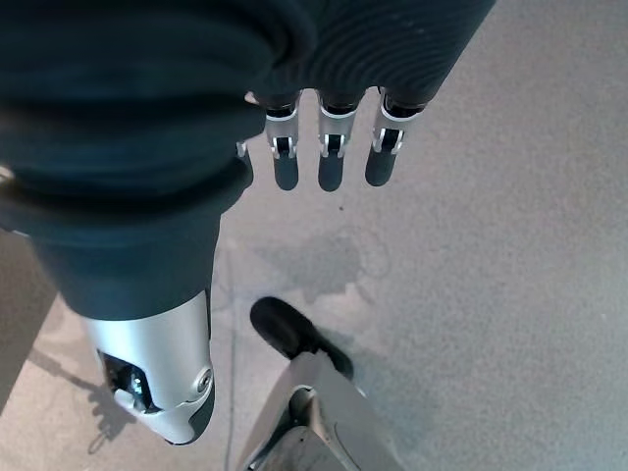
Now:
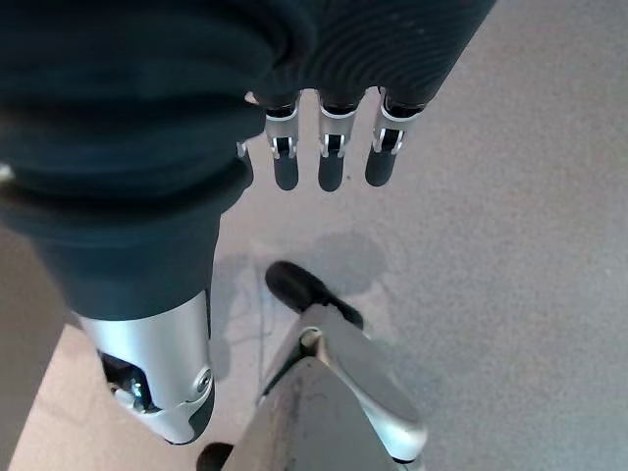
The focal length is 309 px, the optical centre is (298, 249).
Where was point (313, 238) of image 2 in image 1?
[303, 274]
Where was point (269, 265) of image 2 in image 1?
[255, 299]
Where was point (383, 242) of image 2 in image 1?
[376, 281]
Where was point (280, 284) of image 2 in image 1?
[265, 322]
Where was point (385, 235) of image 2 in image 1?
[378, 273]
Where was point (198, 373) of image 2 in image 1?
on the gripper
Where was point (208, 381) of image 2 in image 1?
on the gripper
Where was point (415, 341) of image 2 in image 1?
[408, 389]
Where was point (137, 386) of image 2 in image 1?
on the gripper
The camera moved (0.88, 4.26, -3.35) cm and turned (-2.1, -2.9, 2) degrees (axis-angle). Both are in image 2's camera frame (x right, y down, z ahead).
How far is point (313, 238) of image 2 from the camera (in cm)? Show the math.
Match in image 1: (303, 274)
Lens distortion: small
With the camera's turn undone = (303, 274) rotated by (2.1, 2.9, -2) degrees = (319, 262)
Disparity in y = 262 - 238 = 24 px
Pixels from centre = 262 - 249 = 13 px
Depth = (focal length * move down - pixels from centre * move ahead) / disparity = (309 * 4.26 - 13 * (-3.35)) / 24 = (1316.34 - (-43.55)) / 24 = 1359.89 / 24 = 56.7 cm
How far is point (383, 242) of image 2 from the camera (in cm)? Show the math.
Match in image 1: (376, 281)
Lens distortion: small
With the camera's turn undone = (376, 281) rotated by (2.1, 2.9, -2) degrees = (393, 267)
Disparity in y = 267 - 242 = 25 px
Pixels from centre = 267 - 249 = 18 px
Depth = (focal length * move down - pixels from centre * move ahead) / disparity = (309 * 4.26 - 18 * (-3.35)) / 25 = (1316.34 - (-60.3)) / 25 = 1376.64 / 25 = 55.1 cm
